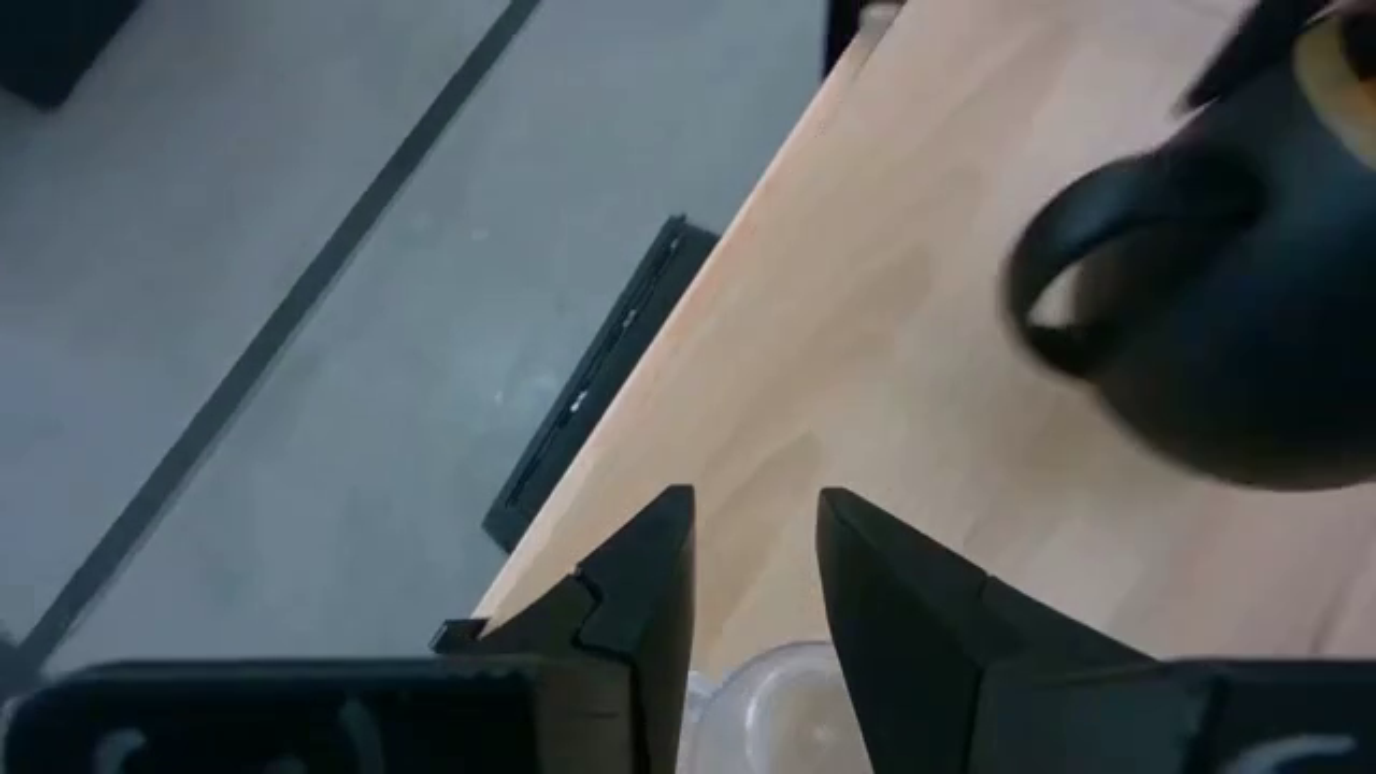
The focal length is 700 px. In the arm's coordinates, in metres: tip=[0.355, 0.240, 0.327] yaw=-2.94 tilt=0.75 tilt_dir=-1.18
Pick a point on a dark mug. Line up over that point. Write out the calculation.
Dark mug: at (1211, 233)
Spot straight below the gripper: (799, 608)
Error right in the image ~ 0.103 m
Error up in the image ~ 0.072 m
Image right, in the arm's axes = (cos(yaw), sin(yaw)) = (cos(-2.94), sin(-2.94)) = (-0.980, -0.200)
Image up, in the arm's axes = (-sin(yaw), cos(yaw)) = (0.200, -0.980)
Move = error right * image right + error up * image up = 0.103 * (-0.980, -0.200) + 0.072 * (0.200, -0.980) = (-0.087, -0.091) m
Goal = tip + move = (0.355, 0.240) + (-0.087, -0.091) = (0.268, 0.149) m
Length of the move = sqrt((-0.087)**2 + (-0.091)**2) = 0.126 m
Lined up before the move (within 0.02 m)? 0.126 >= 0.02, so no
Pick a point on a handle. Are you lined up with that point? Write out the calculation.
Handle: at (1177, 185)
Spot straight below the gripper: (799, 608)
Error right in the image ~ 0.092 m
Error up in the image ~ 0.077 m
Image right, in the arm's axes = (cos(yaw), sin(yaw)) = (cos(-2.94), sin(-2.94)) = (-0.980, -0.200)
Image up, in the arm's axes = (-sin(yaw), cos(yaw)) = (0.200, -0.980)
Move = error right * image right + error up * image up = 0.092 * (-0.980, -0.200) + 0.077 * (0.200, -0.980) = (-0.075, -0.094) m
Goal = tip + move = (0.355, 0.240) + (-0.075, -0.094) = (0.280, 0.146) m
Length of the move = sqrt((-0.075)**2 + (-0.094)**2) = 0.120 m
Lined up (within 0.02 m)? 0.120 >= 0.02, so no
